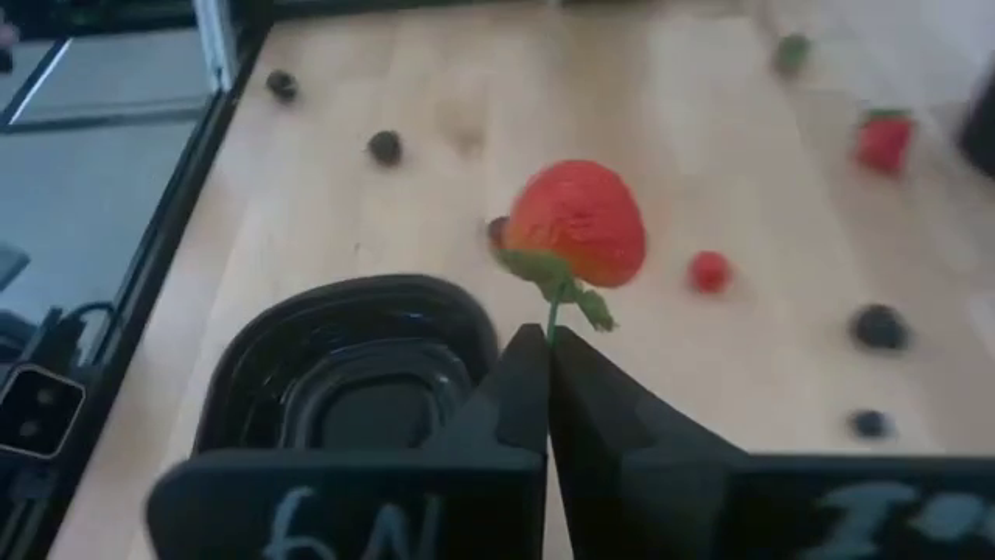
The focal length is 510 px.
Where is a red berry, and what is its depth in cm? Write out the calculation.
Location: (709, 269)
Endpoints: (689, 272), (731, 272)
Size in pixels = 731 - 689 = 42 px
Physical size ~ 2.4 cm
Depth = focal length * physical size / size in pixels = 510 * 2.4 / 42 = 29.1 cm
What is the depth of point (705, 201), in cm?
34.7
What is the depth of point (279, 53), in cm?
49.2
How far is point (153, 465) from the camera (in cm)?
28.7
